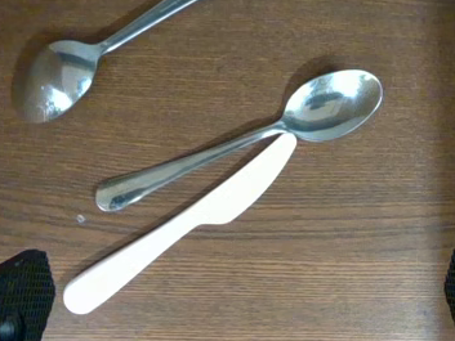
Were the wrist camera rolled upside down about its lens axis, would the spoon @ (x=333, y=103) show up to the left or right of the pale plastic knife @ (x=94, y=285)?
Left.
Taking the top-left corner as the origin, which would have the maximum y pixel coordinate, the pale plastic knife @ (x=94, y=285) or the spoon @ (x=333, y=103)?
The pale plastic knife.
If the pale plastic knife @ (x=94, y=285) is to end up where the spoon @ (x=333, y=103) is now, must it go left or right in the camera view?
Right.
